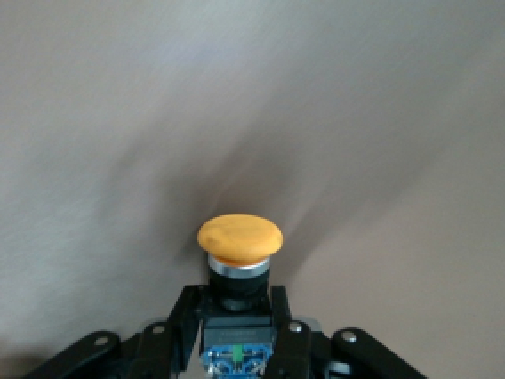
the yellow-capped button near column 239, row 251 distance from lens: 123 millimeters
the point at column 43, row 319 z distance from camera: 165 millimeters
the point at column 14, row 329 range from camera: 164 millimeters
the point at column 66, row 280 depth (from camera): 161 millimeters
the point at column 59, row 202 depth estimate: 149 millimeters
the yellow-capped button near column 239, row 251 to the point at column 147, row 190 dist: 62 millimeters
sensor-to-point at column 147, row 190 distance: 155 millimeters
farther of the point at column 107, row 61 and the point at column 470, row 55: the point at column 470, row 55
